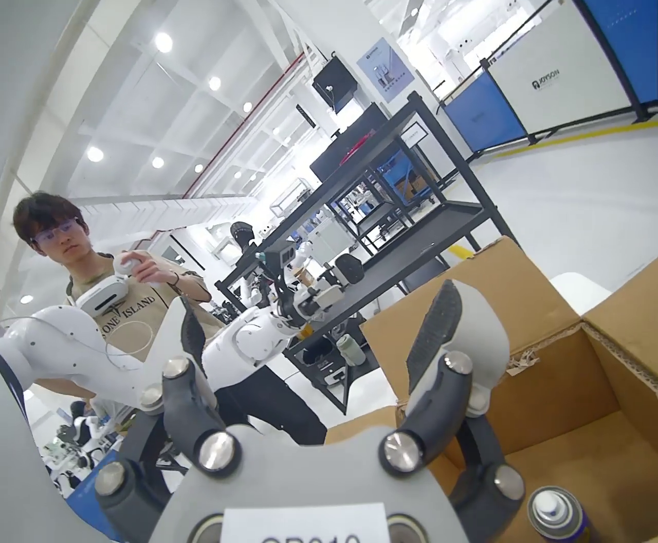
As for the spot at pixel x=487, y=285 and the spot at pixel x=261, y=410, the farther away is the spot at pixel x=261, y=410.
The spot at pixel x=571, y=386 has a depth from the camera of 26.2cm.
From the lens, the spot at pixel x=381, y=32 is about 268.1cm away.
